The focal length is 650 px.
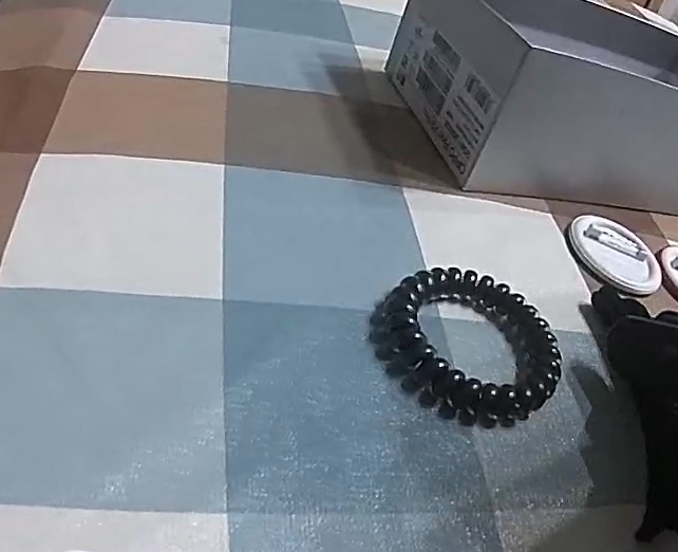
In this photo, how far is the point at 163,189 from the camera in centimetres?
20.0

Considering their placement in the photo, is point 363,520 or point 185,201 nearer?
point 363,520

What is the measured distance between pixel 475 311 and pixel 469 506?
0.067 metres

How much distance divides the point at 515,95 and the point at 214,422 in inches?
5.85

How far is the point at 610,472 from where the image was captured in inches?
6.42

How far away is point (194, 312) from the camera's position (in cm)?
16.7

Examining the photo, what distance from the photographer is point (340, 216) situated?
8.36 inches

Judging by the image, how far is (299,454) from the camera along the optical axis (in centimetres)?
14.4

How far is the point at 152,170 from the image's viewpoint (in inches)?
8.14

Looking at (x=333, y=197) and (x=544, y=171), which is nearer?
(x=333, y=197)

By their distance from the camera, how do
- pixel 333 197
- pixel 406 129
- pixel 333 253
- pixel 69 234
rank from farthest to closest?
pixel 406 129
pixel 333 197
pixel 333 253
pixel 69 234

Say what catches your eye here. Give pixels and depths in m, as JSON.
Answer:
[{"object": "clip", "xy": [675, 474], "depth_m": 0.162}, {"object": "checked tablecloth", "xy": [136, 199], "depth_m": 0.195}]

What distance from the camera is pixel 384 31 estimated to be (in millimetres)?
348

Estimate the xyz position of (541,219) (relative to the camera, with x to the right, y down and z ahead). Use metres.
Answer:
(0.078, -0.024, 0.245)

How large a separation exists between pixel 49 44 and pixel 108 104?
6.3 centimetres

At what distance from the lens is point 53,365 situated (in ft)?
0.474

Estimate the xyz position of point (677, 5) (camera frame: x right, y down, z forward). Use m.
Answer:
(1.334, -1.152, 2.222)

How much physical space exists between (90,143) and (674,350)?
19.5 centimetres
